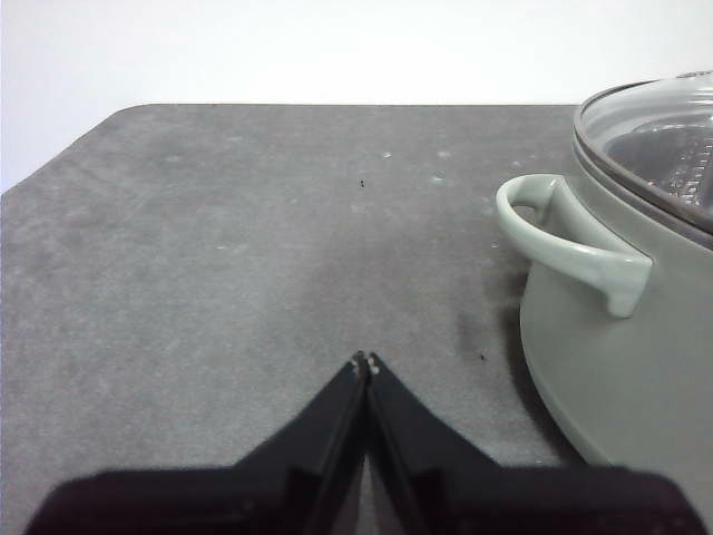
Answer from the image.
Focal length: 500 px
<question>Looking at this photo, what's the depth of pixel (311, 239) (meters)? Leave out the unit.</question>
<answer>0.422</answer>
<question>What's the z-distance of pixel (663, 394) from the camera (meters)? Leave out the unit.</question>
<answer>0.182</answer>
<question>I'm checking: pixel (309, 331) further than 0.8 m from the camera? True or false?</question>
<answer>false</answer>
